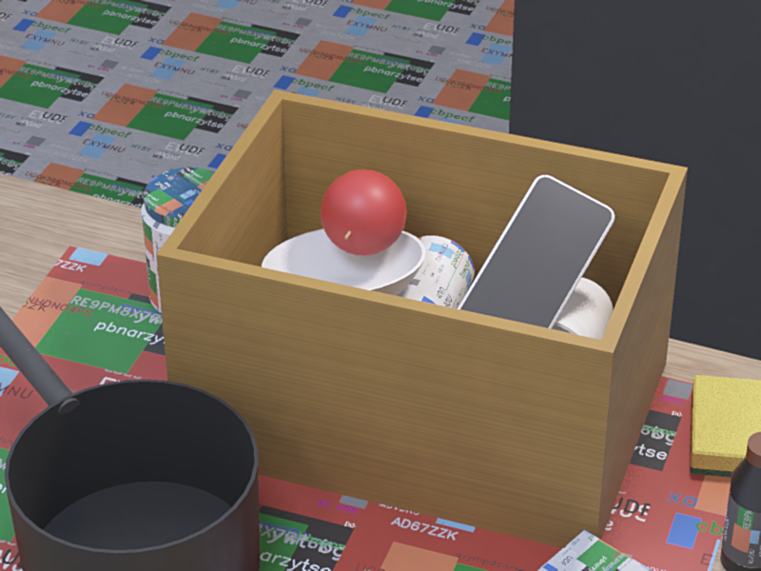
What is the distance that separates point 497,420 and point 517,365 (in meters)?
0.062

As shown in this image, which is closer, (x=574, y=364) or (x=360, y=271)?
(x=574, y=364)

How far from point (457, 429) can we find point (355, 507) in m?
0.136

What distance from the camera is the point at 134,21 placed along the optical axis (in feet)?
13.731

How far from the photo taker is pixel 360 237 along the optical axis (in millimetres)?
1753

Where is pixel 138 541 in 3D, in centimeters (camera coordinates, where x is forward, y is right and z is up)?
(169.4, -20.2, -21.3)

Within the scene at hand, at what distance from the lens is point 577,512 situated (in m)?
1.660

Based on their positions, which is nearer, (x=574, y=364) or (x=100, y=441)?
(x=574, y=364)

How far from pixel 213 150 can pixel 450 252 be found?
6.744 feet

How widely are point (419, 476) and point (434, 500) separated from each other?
0.027m

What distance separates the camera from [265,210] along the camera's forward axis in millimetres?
1847

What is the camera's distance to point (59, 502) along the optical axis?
5.626 feet

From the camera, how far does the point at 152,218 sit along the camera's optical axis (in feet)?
6.125

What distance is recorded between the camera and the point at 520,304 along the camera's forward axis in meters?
1.681

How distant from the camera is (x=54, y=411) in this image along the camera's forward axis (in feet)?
5.458

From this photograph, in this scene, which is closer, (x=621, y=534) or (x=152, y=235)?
(x=621, y=534)

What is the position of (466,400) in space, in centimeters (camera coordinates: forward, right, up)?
(162.8, 6.9, -9.2)
